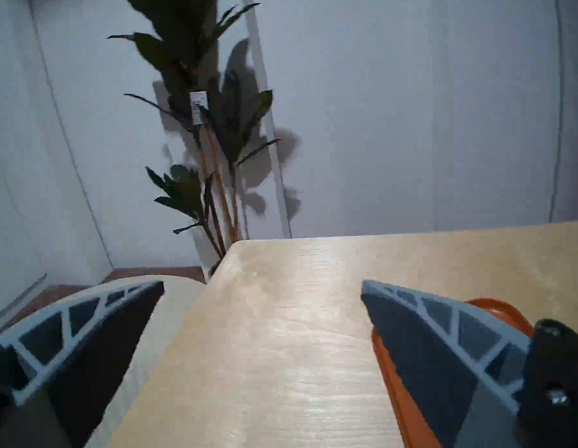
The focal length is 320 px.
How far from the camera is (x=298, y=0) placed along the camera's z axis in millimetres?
1302

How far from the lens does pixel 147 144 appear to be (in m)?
1.71

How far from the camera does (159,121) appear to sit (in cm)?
164.0

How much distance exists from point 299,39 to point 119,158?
1241mm

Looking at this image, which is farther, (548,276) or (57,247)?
(57,247)

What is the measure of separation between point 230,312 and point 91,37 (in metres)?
1.83

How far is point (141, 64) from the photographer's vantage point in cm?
150.9

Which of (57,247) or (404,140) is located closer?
(404,140)

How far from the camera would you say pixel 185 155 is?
59.43 inches

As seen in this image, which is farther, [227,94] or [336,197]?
[336,197]

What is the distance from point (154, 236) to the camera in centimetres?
198.9

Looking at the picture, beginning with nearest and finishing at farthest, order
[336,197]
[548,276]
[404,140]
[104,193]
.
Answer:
1. [548,276]
2. [404,140]
3. [336,197]
4. [104,193]

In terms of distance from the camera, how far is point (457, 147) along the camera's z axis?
4.475 ft

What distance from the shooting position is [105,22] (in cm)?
142.0

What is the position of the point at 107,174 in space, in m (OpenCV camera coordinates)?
(-1.129, -0.300, 1.831)

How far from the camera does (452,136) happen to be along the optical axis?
4.424ft

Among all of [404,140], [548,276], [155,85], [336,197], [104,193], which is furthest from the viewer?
[104,193]

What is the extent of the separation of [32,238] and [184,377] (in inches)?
89.81

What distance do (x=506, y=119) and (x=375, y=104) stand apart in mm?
579

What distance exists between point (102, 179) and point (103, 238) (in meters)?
0.45

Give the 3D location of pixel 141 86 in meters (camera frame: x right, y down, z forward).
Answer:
(-0.795, -0.743, 1.563)

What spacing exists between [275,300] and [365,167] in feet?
4.30

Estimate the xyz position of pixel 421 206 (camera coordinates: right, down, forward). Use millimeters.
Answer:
(709, -87, 1673)
